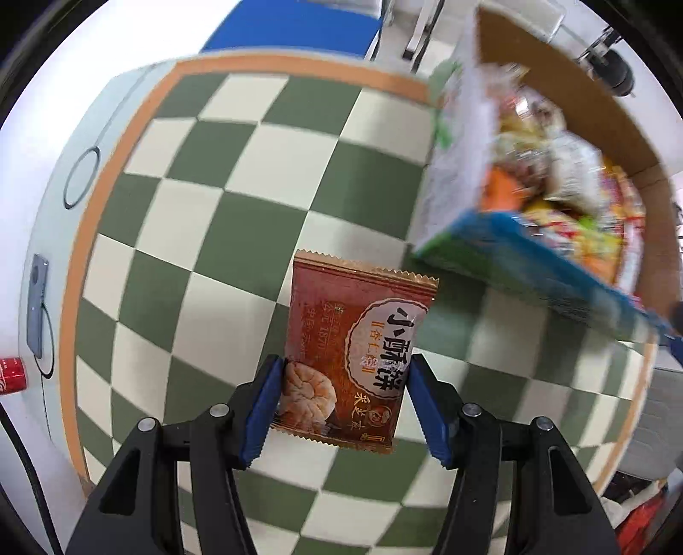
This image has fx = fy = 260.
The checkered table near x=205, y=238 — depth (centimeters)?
19.0
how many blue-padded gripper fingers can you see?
two of them
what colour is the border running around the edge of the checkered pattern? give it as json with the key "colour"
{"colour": "orange"}
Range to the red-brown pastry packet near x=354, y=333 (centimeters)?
10.9
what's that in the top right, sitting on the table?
it's an open cardboard box full of packaged snacks.
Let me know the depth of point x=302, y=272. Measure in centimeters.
11.0
